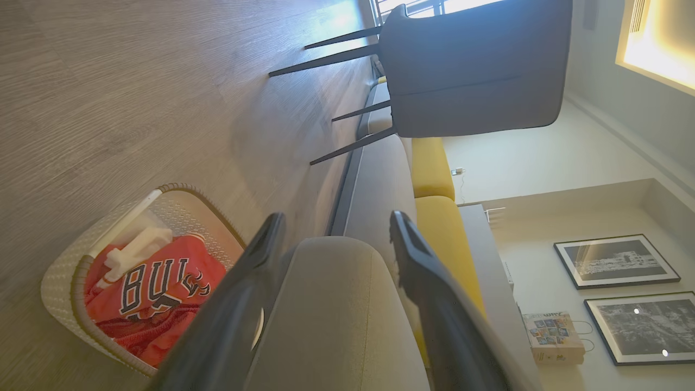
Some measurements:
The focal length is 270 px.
The range from the camera to pixel (92, 218) is 39 cm.
Pixel (600, 283) sits deeper in the scene than pixel (124, 162), by 131 cm.
The camera is separated from pixel (188, 240) by 42 cm.
Looking through the camera, pixel (81, 217) is about 38 cm away.
Pixel (544, 201) is at a depth of 222 cm.
In camera coordinates, pixel (561, 185) has a depth of 219 cm.
From pixel (81, 217) to pixel (188, 240) it is 15 cm.
